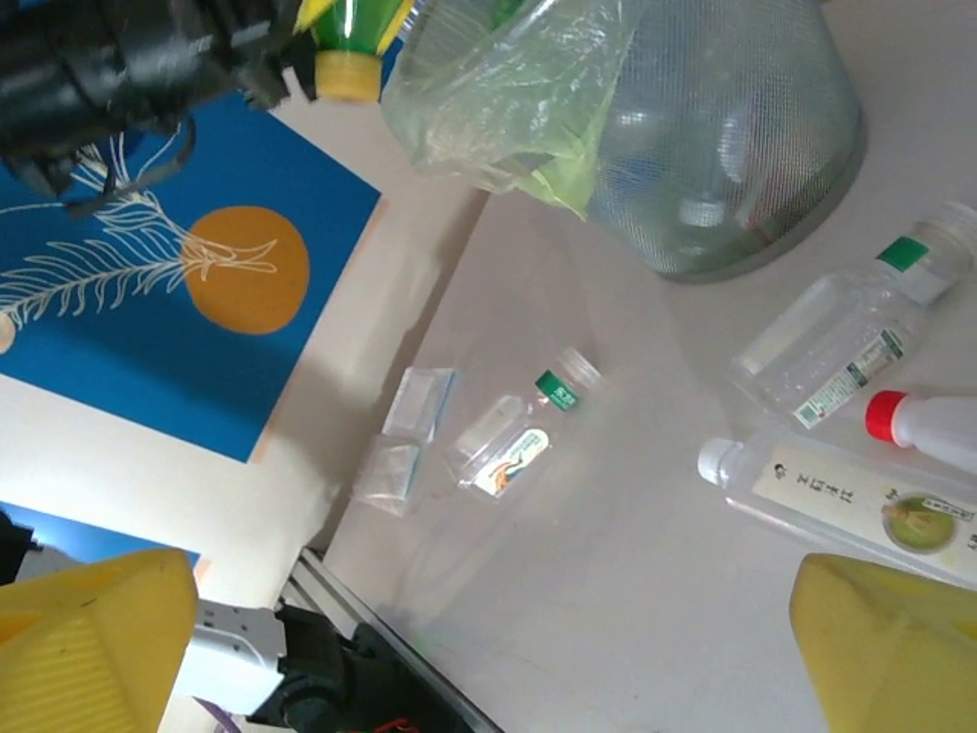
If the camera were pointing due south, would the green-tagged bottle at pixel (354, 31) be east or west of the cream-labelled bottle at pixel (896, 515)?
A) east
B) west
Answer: A
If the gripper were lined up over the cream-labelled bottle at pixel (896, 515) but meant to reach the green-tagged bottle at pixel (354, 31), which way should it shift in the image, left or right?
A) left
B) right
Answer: A
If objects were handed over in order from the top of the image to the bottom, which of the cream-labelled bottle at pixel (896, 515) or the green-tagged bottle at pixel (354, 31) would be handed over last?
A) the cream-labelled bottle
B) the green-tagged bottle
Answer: A
